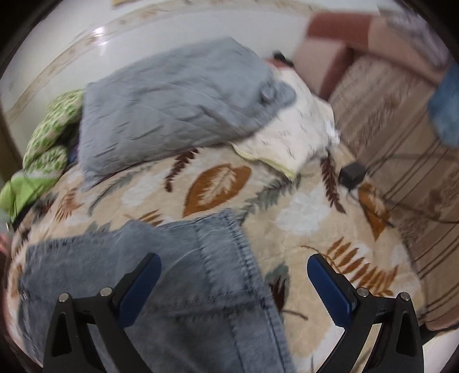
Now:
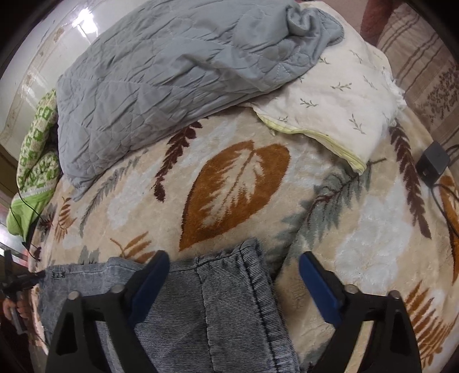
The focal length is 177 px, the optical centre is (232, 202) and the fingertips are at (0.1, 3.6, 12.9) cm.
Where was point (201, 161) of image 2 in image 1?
[198, 171]
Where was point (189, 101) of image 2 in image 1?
[195, 134]
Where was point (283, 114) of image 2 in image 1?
[250, 149]
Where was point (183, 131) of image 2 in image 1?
[186, 153]
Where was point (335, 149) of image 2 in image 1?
[277, 167]
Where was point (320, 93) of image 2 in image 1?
[272, 136]
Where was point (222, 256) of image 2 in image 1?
[210, 216]
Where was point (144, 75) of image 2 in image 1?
[172, 110]
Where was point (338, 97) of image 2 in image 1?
[282, 138]
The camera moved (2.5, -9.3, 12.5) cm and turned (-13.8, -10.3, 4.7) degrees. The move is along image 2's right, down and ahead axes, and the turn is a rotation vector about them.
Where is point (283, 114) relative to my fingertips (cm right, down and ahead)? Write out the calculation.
Match in image 1: (250, 149)
Lens distortion: too large to triangulate
Depth ~ 20.5 cm
Right of the camera ~ 6.7 cm
Down from the camera ~ -11.6 cm
From the fingertips = (right, down, depth) - fingertips = (6.7, -11.6, 20.5) - (0.1, 3.6, 12.9) = (6.6, -15.2, 7.6) cm
Between the fingers? no
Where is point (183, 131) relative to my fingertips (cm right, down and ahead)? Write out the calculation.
Match in image 1: (186, 153)
Lens distortion: small
Corrected for the turn = (186, 153) rotated by (13.8, 10.3, -4.7) degrees = (210, 108)
Disparity in x = 210 - 183 = 27 px
Pixels from centre = 210 - 232 = -22 px
Depth = (focal length * move right - pixels from centre * move ahead) / disparity = (177 * 2.5 - (-22) * 12.5) / 27 = (442.5 - (-275)) / 27 = 717.5 / 27 = 26.6 cm
Right of the camera ~ -8.1 cm
Down from the camera ~ -11.7 cm
From the fingertips = (right, down, depth) - fingertips = (-8.1, -11.7, 26.6) - (0.1, 3.6, 12.9) = (-8.2, -15.3, 13.7) cm
Between the fingers? no
